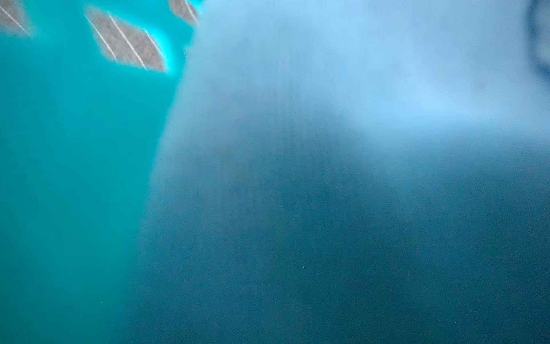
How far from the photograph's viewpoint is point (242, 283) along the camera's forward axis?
0.041 metres

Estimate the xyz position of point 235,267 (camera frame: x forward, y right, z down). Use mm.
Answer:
(42, -10, 20)

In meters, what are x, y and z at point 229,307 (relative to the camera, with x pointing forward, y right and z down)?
(0.042, -0.011, 0.028)

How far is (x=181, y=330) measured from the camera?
2.06 inches

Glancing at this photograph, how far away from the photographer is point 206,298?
0.043m

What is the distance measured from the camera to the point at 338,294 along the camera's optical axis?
1.58 inches

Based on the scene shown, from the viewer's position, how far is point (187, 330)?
5.2 centimetres

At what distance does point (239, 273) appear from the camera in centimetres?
4.1

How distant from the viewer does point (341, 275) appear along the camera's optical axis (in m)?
0.042

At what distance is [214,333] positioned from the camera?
51 millimetres

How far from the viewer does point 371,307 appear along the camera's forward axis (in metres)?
0.039
